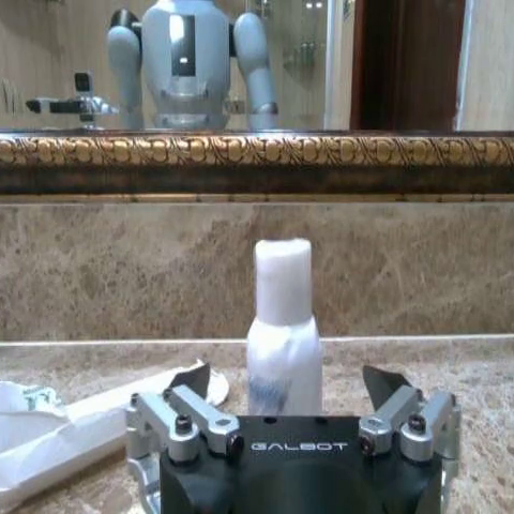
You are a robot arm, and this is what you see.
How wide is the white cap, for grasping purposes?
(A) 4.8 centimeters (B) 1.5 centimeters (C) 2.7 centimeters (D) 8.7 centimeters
(C) 2.7 centimeters
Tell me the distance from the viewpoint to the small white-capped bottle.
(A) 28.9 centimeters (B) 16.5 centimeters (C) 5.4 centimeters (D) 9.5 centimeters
(B) 16.5 centimeters
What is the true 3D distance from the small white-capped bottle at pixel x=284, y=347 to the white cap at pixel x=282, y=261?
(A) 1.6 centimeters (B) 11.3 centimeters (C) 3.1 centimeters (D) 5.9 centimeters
(C) 3.1 centimeters
